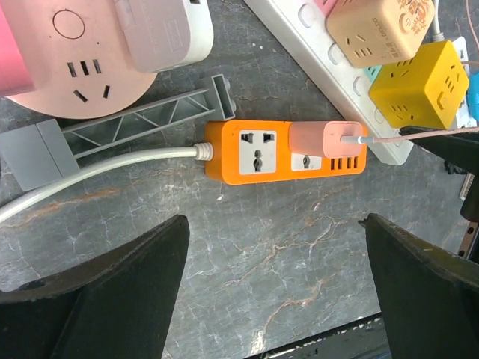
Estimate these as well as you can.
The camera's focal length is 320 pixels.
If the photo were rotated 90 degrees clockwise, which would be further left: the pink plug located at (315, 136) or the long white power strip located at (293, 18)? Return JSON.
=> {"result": "the pink plug"}
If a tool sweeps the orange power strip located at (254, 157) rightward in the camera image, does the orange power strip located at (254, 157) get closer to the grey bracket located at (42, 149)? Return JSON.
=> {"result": "no"}
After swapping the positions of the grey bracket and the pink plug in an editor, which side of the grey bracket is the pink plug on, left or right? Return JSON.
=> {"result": "left"}
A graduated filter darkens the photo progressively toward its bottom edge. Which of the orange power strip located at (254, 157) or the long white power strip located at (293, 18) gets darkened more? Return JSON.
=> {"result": "the orange power strip"}
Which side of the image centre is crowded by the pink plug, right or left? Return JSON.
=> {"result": "right"}
